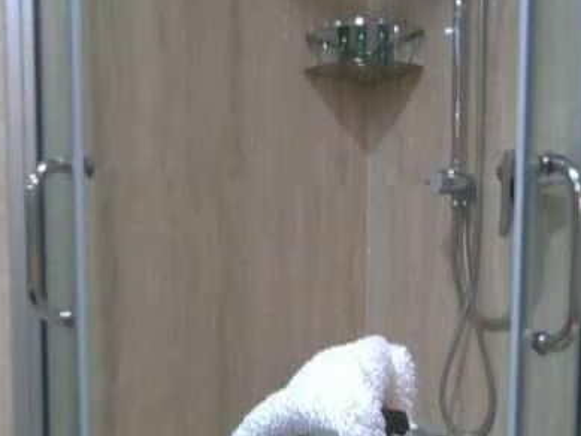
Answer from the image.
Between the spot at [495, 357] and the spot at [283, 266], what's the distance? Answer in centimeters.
Somewhere around 56.1 centimeters.
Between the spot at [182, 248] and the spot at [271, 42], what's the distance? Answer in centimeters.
Somewhere around 46.4 centimeters.
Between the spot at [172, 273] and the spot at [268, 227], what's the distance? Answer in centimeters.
Somewhere around 26.1 centimeters.
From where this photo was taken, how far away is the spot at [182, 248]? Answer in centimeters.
I'd say 117.3 centimeters.
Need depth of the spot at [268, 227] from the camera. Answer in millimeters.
It's about 1281 millimeters away.
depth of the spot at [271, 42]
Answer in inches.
The depth is 51.3 inches.
